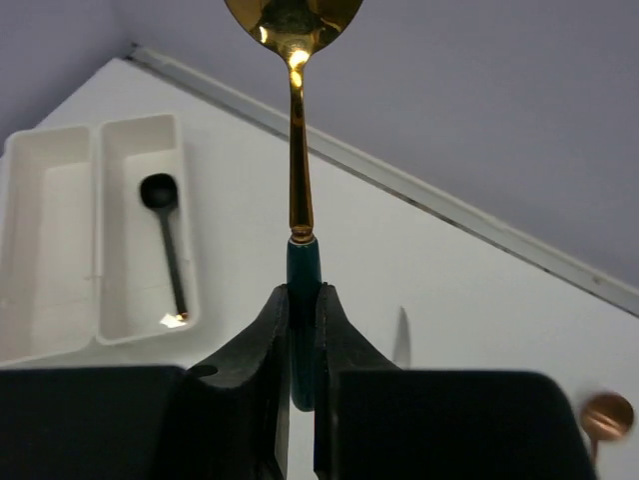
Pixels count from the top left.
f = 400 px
Q: What depth does the camera see point (431, 361) at?
A: 438 mm.
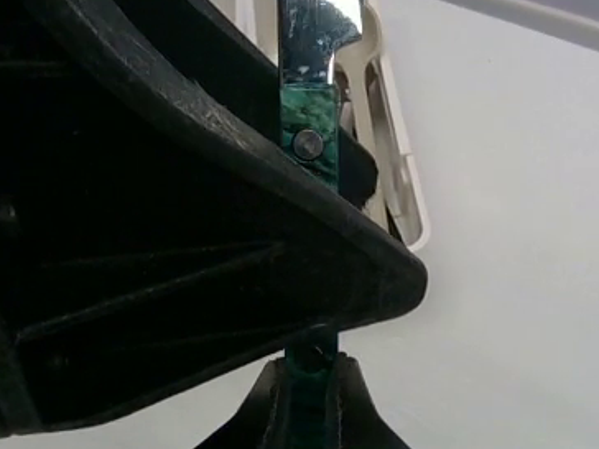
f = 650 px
Q: What depth does the camera see point (190, 354) at?
A: 121 mm.
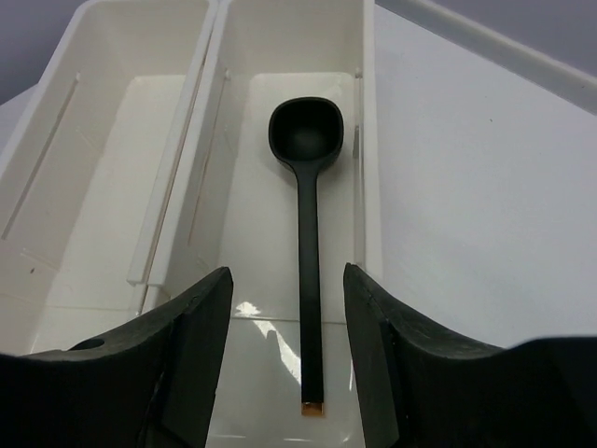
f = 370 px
Q: What depth does the camera see point (190, 416) at?
A: 91 mm.
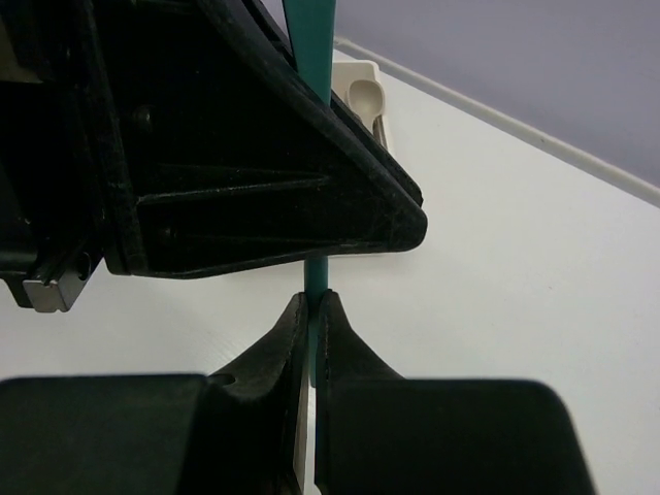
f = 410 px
Q: What depth does the camera see point (567, 64) at?
A: 494 mm.
